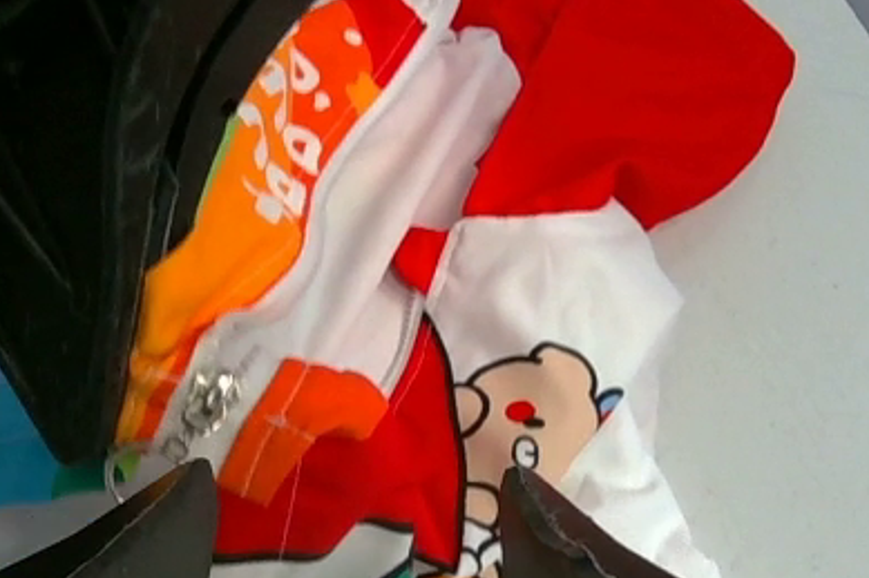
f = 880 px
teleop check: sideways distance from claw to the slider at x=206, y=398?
3.6 centimeters to the left
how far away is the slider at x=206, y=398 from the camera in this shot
20.0 centimeters
